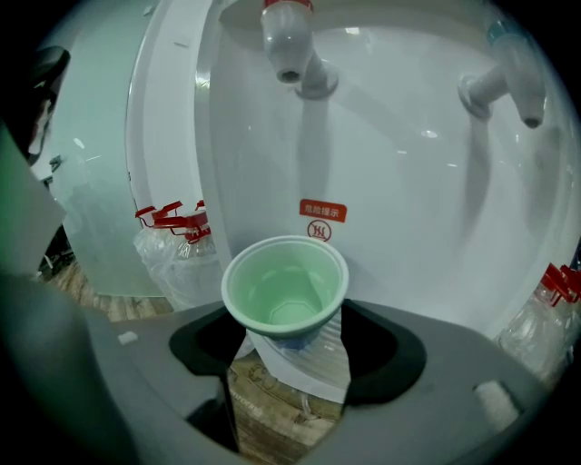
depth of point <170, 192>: 53 centimetres.
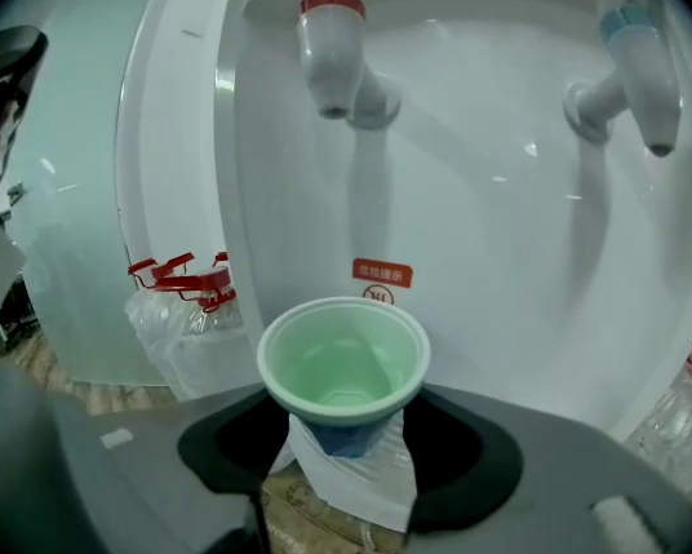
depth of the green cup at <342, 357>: 10 centimetres.
